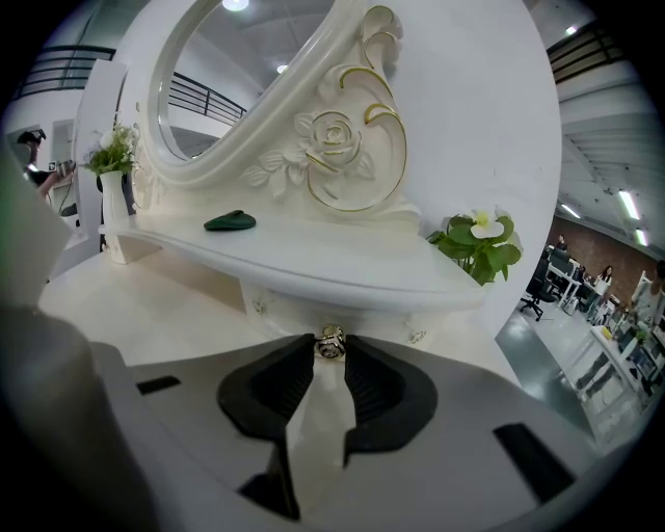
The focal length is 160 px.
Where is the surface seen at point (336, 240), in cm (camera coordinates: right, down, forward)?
(0.4, -1.8, 13.8)

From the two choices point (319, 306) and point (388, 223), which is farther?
point (388, 223)

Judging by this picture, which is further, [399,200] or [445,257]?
[399,200]

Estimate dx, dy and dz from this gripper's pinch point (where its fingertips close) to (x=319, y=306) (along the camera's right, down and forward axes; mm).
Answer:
(-2, -21, 4)

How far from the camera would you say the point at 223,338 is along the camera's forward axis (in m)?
0.13

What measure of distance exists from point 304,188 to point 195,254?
141mm

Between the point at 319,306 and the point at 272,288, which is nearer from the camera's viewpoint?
the point at 272,288

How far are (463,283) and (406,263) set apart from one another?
0.04 metres

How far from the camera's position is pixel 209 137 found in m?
0.19

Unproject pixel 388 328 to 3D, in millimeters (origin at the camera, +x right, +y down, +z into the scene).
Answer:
(43, 51, 109)

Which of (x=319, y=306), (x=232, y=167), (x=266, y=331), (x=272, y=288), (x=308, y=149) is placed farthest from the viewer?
(x=232, y=167)

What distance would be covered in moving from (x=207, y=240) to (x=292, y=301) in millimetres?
90

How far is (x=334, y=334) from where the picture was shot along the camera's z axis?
4.11 inches

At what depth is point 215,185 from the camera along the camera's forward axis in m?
0.20

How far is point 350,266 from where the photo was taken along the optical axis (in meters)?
0.09

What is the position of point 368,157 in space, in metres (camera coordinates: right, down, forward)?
(0.041, -0.114, 0.152)

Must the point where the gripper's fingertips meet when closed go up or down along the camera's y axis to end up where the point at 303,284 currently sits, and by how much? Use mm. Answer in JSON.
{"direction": "up", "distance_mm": 41}

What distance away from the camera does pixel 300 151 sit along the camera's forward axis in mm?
166

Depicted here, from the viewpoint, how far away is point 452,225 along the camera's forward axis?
138 millimetres

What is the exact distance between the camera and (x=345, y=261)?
0.327 feet

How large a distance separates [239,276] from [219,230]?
86mm

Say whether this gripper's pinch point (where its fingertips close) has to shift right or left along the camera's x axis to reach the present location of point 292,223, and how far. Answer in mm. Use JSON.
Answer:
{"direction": "left", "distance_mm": 37}

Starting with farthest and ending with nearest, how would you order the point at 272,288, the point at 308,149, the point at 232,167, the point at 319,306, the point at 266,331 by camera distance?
the point at 232,167 → the point at 308,149 → the point at 266,331 → the point at 319,306 → the point at 272,288

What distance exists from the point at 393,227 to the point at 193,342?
261 millimetres

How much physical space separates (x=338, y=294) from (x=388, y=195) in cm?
14.5

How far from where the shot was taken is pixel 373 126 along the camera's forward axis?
5.59 inches

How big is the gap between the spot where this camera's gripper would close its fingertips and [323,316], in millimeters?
14
